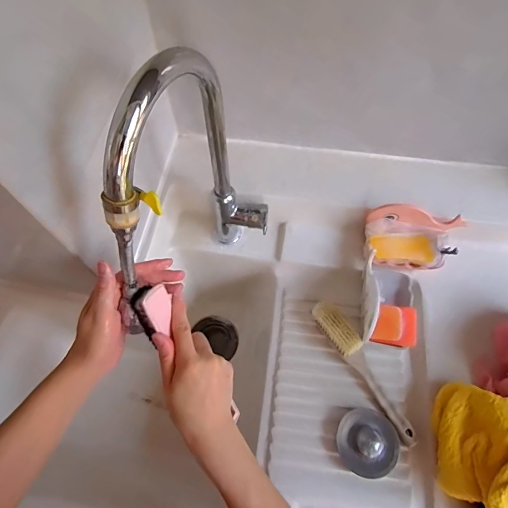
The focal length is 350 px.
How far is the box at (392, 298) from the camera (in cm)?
55.7
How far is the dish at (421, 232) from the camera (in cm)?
59.2
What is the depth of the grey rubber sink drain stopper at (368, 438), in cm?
48.9
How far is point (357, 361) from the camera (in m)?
0.52
